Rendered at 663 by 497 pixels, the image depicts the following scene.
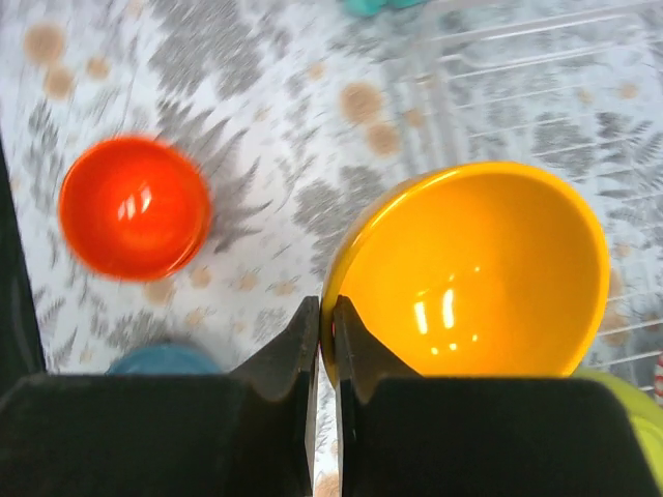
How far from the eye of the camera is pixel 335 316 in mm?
125

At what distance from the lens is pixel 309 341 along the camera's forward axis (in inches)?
3.93

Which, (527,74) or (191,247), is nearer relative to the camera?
(191,247)

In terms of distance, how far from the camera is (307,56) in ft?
1.27

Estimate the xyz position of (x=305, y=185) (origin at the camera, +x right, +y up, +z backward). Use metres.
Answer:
(-0.025, 0.063, -0.381)

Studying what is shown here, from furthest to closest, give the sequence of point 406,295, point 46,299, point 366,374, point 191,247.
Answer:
point 46,299 → point 191,247 → point 406,295 → point 366,374

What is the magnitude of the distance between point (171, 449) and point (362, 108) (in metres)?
0.39

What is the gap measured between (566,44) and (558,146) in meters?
0.10

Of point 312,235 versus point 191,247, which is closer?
point 191,247

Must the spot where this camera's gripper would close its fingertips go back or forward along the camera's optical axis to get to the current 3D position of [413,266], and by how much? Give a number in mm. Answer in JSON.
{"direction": "forward", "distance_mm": 24}

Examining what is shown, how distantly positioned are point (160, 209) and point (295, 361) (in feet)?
0.99

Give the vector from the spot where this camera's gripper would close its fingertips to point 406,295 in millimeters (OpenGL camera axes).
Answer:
(34, 1, -27)

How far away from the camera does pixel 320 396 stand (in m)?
0.37

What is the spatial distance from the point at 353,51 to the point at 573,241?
0.31 metres

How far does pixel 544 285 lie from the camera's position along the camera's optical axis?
0.539 ft

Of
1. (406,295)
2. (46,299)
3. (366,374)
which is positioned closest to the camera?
(366,374)

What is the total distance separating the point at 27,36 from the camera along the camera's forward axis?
381mm

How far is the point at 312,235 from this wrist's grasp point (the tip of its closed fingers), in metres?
0.23

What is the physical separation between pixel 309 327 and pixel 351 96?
1.065 feet

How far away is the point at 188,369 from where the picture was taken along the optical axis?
361 mm

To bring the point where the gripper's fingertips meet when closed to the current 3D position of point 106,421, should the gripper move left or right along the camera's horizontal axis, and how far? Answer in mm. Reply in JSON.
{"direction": "left", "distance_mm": 17}

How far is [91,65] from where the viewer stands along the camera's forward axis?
38.1 cm

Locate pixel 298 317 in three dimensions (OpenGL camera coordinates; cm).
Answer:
(-1.0, -1.9, -11.9)

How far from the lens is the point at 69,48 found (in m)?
0.38

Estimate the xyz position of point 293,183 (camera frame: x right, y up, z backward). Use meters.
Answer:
(-0.036, 0.065, -0.381)

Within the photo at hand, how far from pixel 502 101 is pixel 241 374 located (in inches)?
15.64
